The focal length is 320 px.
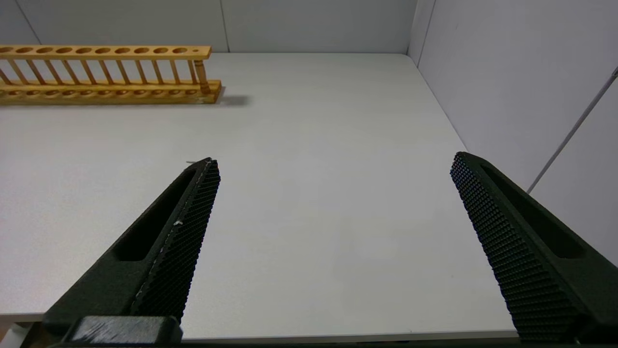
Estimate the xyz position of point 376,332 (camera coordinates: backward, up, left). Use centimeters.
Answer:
(-25.2, -12.4, -5.3)

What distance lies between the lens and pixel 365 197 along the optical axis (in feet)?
1.284

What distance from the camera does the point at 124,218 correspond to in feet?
1.029

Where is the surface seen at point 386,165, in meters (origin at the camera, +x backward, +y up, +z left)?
(-0.447, 0.018, -0.107)

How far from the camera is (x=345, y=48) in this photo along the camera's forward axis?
760mm

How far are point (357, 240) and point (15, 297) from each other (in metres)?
0.283

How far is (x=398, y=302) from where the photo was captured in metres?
0.276

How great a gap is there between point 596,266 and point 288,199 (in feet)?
1.029

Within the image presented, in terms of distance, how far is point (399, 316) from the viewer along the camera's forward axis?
0.872 ft

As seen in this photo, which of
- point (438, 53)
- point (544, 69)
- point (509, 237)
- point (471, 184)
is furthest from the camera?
point (438, 53)

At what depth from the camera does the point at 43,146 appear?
39.9 cm

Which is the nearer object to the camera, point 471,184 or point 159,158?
point 471,184

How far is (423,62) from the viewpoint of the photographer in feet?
2.240

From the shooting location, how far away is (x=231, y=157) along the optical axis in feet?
1.419

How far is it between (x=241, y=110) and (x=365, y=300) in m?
0.389

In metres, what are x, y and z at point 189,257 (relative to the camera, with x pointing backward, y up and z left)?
(-0.090, -0.023, 0.035)

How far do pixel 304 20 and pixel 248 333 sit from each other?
2.215 ft

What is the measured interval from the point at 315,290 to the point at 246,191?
15.5 centimetres

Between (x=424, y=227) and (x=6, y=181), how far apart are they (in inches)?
18.16

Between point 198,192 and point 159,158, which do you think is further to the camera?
point 159,158

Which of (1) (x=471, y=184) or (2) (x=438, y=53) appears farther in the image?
(2) (x=438, y=53)

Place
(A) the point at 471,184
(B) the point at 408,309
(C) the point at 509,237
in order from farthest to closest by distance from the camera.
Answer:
(B) the point at 408,309, (A) the point at 471,184, (C) the point at 509,237

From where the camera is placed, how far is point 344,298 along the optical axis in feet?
0.890
